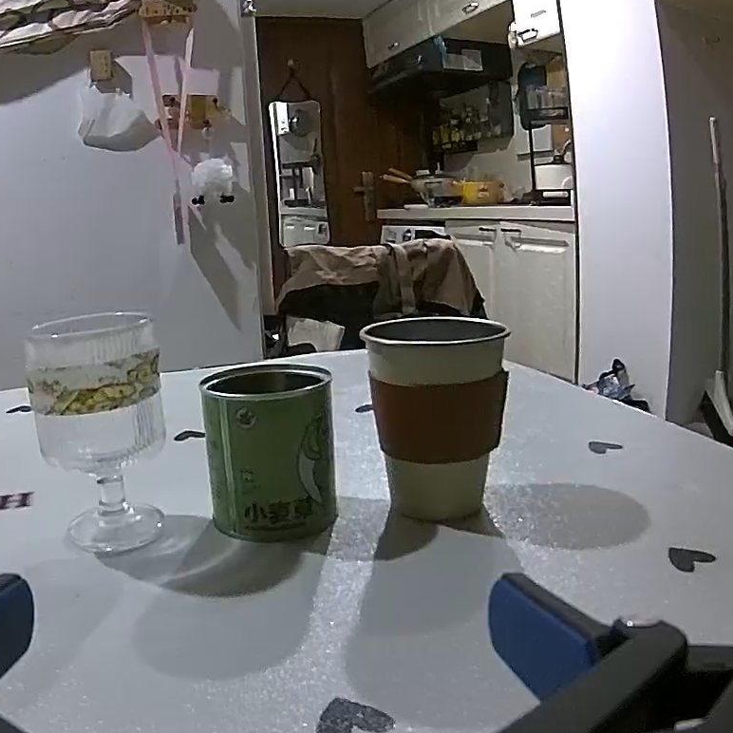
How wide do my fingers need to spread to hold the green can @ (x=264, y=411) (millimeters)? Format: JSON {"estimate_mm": 66}
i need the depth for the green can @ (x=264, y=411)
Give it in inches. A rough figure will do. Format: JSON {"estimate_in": 14}
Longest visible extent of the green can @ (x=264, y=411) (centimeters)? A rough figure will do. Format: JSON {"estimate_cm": 10}
